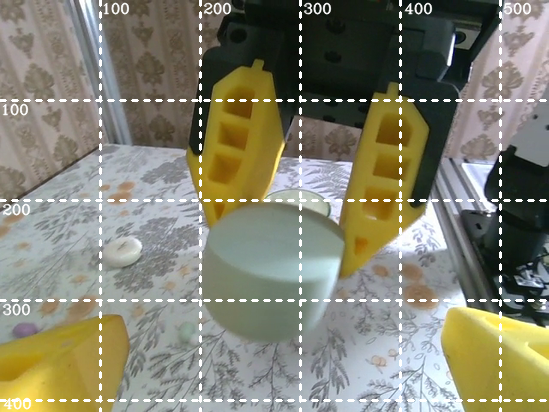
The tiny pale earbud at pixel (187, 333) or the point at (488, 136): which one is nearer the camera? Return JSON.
{"result": "tiny pale earbud at pixel (187, 333)"}
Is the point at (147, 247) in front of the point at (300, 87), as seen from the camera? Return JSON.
{"result": false}
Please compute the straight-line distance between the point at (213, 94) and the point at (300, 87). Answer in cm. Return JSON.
{"result_cm": 5.2}
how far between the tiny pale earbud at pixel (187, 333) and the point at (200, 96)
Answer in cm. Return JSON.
{"result_cm": 29.5}
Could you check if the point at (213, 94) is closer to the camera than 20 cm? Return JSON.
{"result": true}
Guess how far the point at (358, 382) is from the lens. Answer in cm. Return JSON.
{"result_cm": 30.9}
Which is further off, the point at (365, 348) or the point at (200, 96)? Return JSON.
{"result": "point at (365, 348)"}
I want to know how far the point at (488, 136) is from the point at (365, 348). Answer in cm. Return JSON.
{"result_cm": 54.3}
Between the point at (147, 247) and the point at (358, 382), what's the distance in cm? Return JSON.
{"result_cm": 32.3}
